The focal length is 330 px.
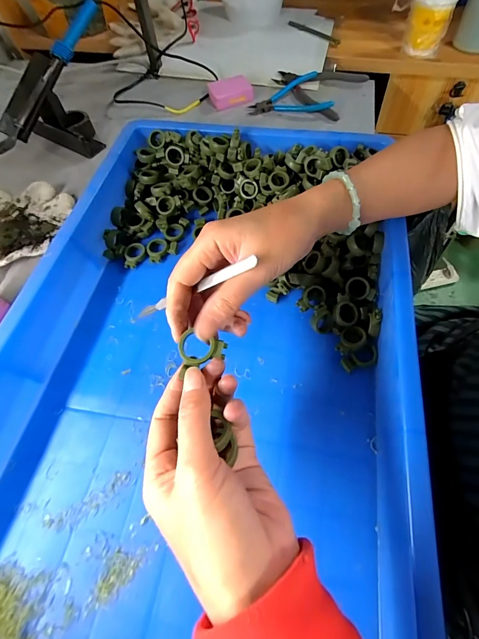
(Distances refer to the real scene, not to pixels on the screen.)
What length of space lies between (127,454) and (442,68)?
2.744ft

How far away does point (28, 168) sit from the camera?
0.538 metres

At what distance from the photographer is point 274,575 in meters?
0.196

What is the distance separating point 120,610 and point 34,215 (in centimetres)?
45.7

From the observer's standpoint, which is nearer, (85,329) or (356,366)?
(356,366)

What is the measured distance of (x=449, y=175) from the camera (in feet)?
0.957

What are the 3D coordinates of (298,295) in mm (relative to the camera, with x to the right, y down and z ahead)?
(71, -33, 377)

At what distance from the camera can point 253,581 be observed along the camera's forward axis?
19.0cm

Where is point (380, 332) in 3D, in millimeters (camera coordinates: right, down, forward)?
(146, 9, 333)

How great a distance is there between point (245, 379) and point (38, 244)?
1.077 feet

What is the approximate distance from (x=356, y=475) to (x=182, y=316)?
0.209 m

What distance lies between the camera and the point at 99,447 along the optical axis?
0.356 m

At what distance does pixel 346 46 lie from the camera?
0.593m

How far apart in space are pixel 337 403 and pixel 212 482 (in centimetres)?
17.4

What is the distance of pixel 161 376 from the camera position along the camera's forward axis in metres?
0.367

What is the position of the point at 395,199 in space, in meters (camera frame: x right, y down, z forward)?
(0.157, -0.122, 0.299)

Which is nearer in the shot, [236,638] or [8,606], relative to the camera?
[236,638]

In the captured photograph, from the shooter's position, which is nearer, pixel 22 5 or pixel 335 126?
pixel 335 126

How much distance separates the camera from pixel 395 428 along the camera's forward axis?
274mm

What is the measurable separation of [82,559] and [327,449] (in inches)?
8.56

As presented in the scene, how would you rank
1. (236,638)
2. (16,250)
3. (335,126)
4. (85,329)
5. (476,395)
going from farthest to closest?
1. (335,126)
2. (16,250)
3. (85,329)
4. (476,395)
5. (236,638)

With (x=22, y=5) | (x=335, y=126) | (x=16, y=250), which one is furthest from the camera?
(x=22, y=5)

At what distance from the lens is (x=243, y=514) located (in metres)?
0.202
